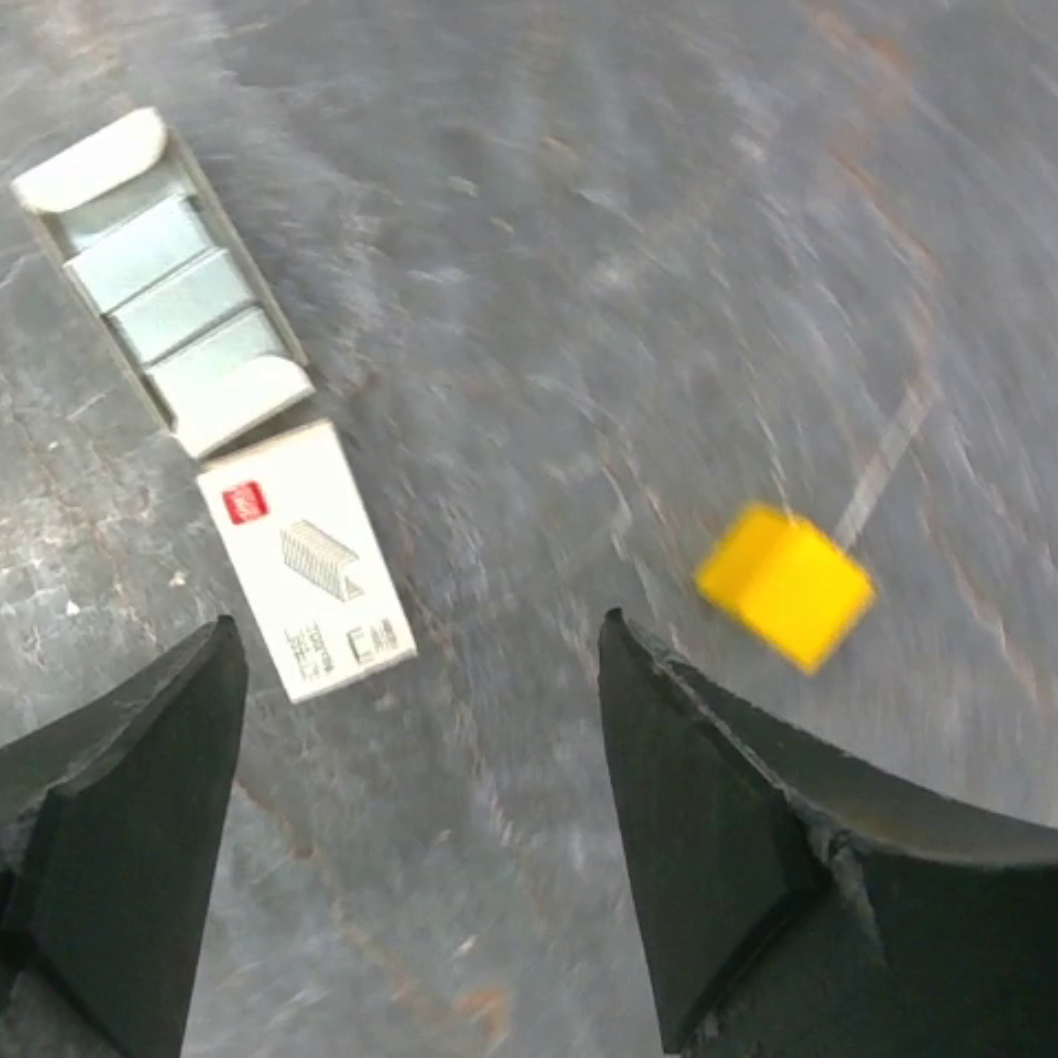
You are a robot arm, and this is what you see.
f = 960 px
Give me the direct distance from the small white staple box at (281, 486) to the yellow cube at (781, 578). [cm] 11.4 centimetres
For my lab report, what is the width of the small white staple box, in cm? 3.0 centimetres
If you measured the small white staple box with a tape, what would you get along its longest side, in cm? 5.5 centimetres
What's the camera depth reading for the small white staple box, in cm? 19.9 centimetres
